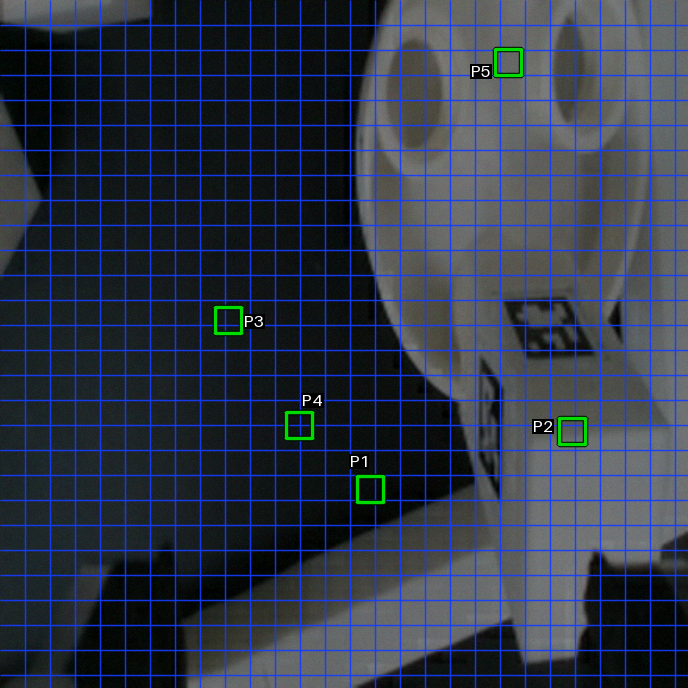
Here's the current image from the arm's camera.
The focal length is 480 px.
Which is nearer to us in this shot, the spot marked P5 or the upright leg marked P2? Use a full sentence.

Of the spot marked P5 and the upright leg marked P2, the camera is closer to the upright leg marked P2.

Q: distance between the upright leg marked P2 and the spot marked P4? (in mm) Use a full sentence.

The upright leg marked P2 and the spot marked P4 are 123 mm apart.

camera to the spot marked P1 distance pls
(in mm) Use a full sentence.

In camera coordinates, the spot marked P1 has a depth of 221 mm.

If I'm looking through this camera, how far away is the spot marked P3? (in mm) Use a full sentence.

Relative to the camera, the spot marked P3 sits at a depth of 207 mm.

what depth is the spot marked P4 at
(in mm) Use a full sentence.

The z-distance from the camera to the spot marked P4 is 215 mm.

